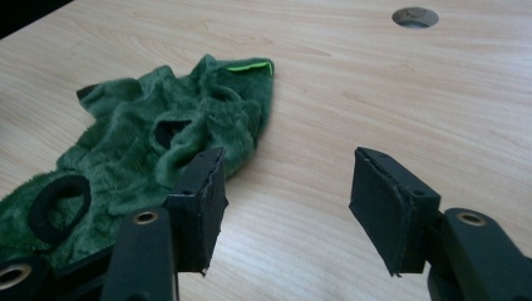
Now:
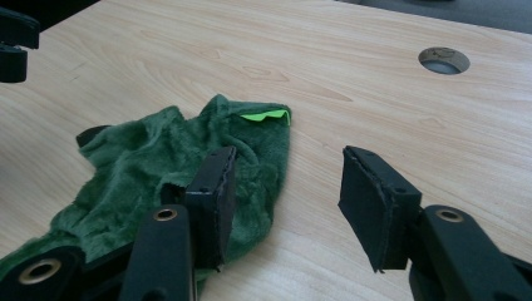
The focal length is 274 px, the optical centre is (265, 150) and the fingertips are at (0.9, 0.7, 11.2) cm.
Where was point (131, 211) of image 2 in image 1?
[128, 148]
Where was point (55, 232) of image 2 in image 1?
[60, 168]
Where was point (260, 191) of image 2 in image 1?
[243, 118]
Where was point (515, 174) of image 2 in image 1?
[477, 102]
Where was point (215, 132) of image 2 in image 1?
[204, 87]
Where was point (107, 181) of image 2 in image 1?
[106, 127]
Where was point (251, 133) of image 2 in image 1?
[237, 81]
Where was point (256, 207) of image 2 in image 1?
[240, 128]
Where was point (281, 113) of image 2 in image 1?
[264, 64]
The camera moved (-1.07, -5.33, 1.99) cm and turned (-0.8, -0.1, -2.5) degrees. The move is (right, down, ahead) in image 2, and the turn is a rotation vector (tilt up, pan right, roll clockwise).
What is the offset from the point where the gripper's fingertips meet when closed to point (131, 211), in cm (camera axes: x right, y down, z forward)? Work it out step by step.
Match in image 1: (128, 148)
Lens distortion: small
Corrected for the turn = (128, 148) rotated by (0.8, 0.1, 2.5) degrees = (129, 138)
Disparity in y = 138 − 211 = -73 px
Pixels from centre = 138 − 150 = -12 px
Depth = (focal length × move down − pixels from centre × move ahead) / disparity = (274 × (-5.33) − (-12) × 1.99) / (-73) = (-1460.42 − (-23.88)) / (-73) = -1436.54 / (-73) = 19.7 cm
Right of the camera = (x − centre x) × depth / focal length = (131 − 265) × 19.7 / 274 = -9.6 cm
Down from the camera = (y − centre y) × depth / focal length = (211 − 150) × 19.7 / 274 = 4.4 cm
From the fingertips = (right, down, depth) − fingertips = (-9.6, 4.4, 19.7) − (0.9, 0.7, 11.2) = (-10.5, 3.7, 8.5) cm
Would closing now pinch that exact spot? no
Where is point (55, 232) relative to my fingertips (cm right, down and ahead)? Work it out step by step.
Match in image 1: (60, 168)
Lens distortion: small
Corrected for the turn = (60, 168) rotated by (0.8, 0.1, 2.5) degrees = (60, 155)
Disparity in y = 155 − 232 = -77 px
Pixels from centre = 155 − 150 = 5 px
Depth = (focal length × move down − pixels from centre × move ahead) / disparity = (274 × (-5.33) − 5 × 1.99) / (-77) = (-1460.42 − 9.95) / (-77) = -1470.37 / (-77) = 19.1 cm
Right of the camera ≈ -14.8 cm
Down from the camera ≈ 5.8 cm
From the fingertips = (right, down, depth) − fingertips = (-14.8, 5.8, 19.1) − (0.9, 0.7, 11.2) = (-15.7, 5.1, 7.9) cm
Would closing now pinch that exact spot? no
